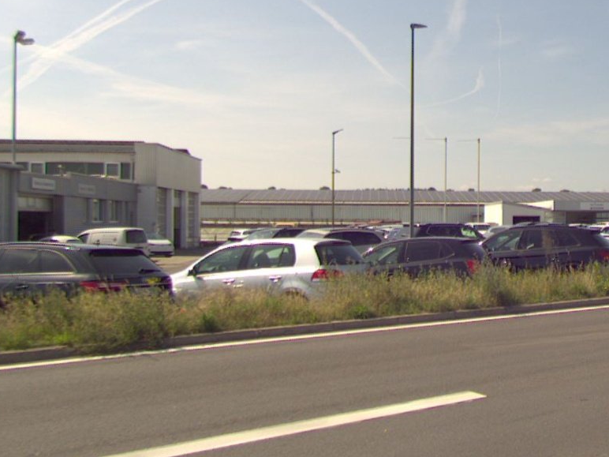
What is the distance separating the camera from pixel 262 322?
31.5ft

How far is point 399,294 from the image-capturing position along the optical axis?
36.4 ft

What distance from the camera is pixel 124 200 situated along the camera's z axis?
54847mm

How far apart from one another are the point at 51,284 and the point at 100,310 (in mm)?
635

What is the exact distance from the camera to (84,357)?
817cm

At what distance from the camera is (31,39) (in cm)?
3904

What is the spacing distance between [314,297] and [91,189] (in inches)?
1539

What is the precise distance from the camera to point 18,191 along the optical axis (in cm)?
3892

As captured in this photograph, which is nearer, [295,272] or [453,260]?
[295,272]

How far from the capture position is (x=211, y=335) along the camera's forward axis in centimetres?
911

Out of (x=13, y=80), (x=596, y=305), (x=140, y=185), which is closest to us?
(x=596, y=305)

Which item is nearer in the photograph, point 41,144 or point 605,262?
point 605,262

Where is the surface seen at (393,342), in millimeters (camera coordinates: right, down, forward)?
(1015, 1240, 8789)

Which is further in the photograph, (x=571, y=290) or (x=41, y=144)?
(x=41, y=144)

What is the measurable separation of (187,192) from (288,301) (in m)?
58.9

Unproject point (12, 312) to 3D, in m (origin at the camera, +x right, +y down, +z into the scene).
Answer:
(-2.96, 0.83, 8.85)

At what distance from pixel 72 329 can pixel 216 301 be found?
1.75 metres

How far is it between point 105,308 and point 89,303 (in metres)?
0.20

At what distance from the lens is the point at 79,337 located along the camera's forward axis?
8.54 meters

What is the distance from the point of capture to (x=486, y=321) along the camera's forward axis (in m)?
10.3

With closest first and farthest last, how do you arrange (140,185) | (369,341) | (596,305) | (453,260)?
1. (369,341)
2. (596,305)
3. (453,260)
4. (140,185)

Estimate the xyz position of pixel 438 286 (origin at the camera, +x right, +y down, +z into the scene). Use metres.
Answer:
(2.03, 0.85, 11.75)

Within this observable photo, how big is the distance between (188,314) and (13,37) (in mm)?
31870
